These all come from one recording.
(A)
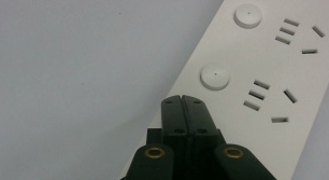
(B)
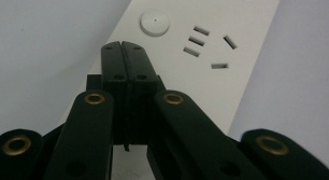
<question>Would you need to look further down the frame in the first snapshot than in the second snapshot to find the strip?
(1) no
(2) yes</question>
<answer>(2) yes</answer>
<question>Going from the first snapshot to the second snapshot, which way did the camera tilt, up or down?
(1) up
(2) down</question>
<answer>(2) down</answer>
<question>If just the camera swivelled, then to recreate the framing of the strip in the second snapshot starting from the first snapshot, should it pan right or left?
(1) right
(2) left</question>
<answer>(1) right</answer>
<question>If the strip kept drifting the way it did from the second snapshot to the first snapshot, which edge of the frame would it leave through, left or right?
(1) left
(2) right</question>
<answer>(2) right</answer>
